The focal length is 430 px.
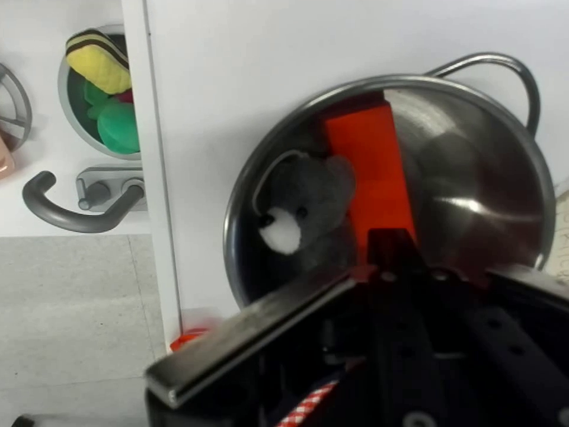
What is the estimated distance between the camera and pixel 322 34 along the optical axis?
18.4 centimetres

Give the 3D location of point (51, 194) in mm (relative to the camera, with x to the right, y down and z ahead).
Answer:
(-312, -25, 611)

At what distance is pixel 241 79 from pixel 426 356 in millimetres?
144

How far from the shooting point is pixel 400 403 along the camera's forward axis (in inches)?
2.79

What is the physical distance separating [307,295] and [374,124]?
0.082 metres

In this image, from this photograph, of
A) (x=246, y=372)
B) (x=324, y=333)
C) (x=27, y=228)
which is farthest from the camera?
(x=27, y=228)

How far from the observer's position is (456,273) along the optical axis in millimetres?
124

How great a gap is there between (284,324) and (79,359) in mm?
1363

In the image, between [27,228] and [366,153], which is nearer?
[366,153]

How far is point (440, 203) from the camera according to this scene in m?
0.191

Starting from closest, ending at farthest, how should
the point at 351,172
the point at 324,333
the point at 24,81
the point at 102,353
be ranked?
the point at 324,333 → the point at 351,172 → the point at 24,81 → the point at 102,353

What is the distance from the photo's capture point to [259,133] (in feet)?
0.649

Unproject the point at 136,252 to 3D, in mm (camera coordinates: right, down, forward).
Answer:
(-381, 102, 1153)

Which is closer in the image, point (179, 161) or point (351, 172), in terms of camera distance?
point (351, 172)

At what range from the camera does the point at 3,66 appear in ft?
1.809

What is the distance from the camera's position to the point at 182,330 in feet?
0.761

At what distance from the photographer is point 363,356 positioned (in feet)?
0.415

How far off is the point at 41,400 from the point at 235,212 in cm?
147.0

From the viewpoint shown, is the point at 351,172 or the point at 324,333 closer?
the point at 324,333

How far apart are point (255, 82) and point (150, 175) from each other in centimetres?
6.4

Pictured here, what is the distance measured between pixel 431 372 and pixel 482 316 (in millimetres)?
27

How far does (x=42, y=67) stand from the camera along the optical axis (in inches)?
21.87

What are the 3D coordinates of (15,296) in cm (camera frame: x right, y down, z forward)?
(-71.0, 22.1, 121.0)
